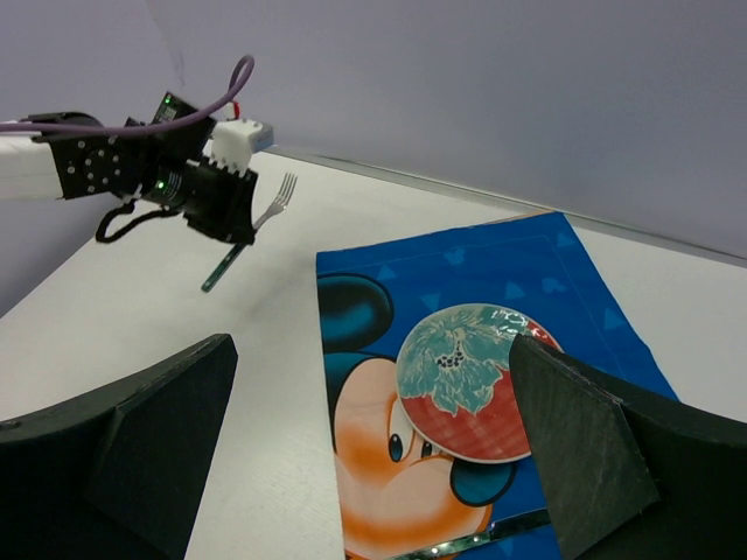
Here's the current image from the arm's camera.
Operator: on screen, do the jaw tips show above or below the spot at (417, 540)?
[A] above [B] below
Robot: A
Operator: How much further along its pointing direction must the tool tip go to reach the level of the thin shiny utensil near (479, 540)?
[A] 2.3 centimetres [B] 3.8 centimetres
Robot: A
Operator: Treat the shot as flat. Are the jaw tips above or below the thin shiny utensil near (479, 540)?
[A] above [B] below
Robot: A
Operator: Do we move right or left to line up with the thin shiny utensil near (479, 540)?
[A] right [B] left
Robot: A
